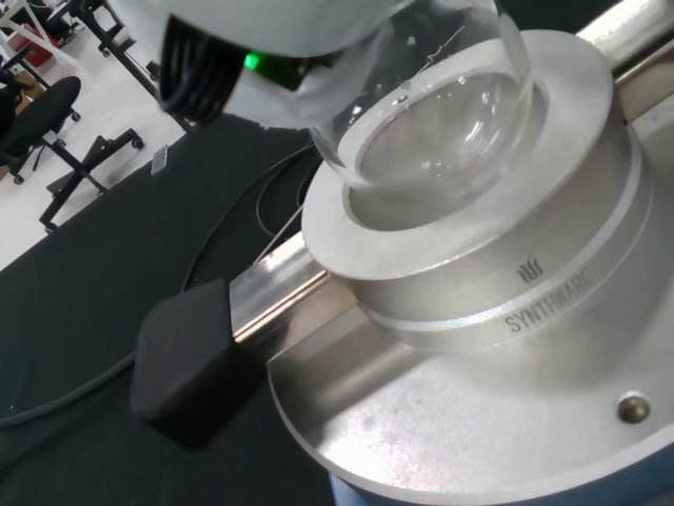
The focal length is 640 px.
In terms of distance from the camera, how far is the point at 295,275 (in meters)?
0.16

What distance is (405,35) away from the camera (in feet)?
0.40

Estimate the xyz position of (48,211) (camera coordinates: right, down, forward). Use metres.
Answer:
(-1.483, -0.218, 3.308)

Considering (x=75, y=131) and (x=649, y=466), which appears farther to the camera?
(x=75, y=131)

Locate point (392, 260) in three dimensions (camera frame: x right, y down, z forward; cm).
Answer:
(1.1, 0.1, 13.3)

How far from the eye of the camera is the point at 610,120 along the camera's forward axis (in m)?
0.12

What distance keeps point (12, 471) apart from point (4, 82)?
396.9cm

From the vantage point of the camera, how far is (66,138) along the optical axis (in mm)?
3995

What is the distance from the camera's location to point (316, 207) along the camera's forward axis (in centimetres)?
16.5

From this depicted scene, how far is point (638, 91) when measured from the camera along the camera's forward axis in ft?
0.46

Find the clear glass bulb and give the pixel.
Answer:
[442, 117]

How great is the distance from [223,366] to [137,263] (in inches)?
15.98

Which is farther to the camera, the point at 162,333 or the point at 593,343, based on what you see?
the point at 162,333

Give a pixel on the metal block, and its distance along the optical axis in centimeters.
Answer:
[496, 264], 12.5 centimeters

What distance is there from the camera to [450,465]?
0.13 m

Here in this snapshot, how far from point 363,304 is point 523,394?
0.142ft

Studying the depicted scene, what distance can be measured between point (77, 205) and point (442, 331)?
3.38 m

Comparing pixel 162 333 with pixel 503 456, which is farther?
pixel 162 333

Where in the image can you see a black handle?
[195, 359]

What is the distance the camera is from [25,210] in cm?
375.4
